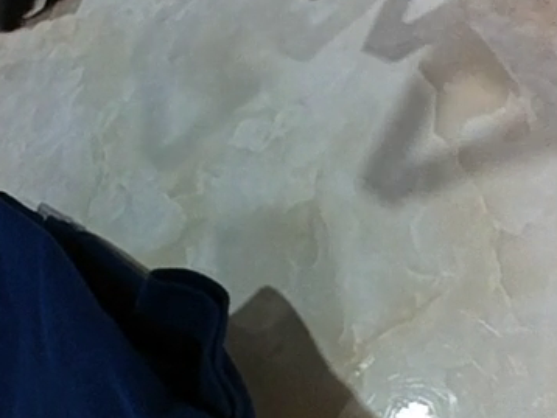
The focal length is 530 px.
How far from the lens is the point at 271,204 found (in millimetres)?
179

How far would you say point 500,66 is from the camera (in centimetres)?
15.6

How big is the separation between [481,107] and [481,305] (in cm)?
6.0

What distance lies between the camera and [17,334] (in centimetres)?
20.5

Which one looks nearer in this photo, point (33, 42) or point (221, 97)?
point (221, 97)

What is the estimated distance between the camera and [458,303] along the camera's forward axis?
0.457ft

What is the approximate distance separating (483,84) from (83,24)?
0.743ft

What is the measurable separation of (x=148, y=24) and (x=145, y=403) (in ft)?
0.602

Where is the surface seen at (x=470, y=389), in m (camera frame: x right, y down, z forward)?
(0.052, 0.047, 0.130)

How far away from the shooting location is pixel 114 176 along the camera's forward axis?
22.1 cm

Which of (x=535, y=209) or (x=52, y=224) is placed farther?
(x=52, y=224)

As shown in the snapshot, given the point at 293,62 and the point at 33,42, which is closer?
the point at 293,62

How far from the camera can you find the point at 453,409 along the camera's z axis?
0.130m

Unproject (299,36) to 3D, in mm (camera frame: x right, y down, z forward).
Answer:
(9, -67, 199)

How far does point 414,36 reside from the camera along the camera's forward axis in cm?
17.5

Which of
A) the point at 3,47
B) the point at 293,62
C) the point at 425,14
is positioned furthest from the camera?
the point at 3,47

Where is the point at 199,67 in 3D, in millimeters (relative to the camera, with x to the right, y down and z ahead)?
(-33, -60, 219)

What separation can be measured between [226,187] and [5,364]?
126mm

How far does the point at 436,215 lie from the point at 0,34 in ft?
1.106

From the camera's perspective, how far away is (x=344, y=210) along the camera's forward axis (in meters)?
0.165

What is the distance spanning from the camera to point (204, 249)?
0.185 m

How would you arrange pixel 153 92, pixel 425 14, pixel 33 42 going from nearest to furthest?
pixel 425 14 → pixel 153 92 → pixel 33 42

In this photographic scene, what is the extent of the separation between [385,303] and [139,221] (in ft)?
0.343
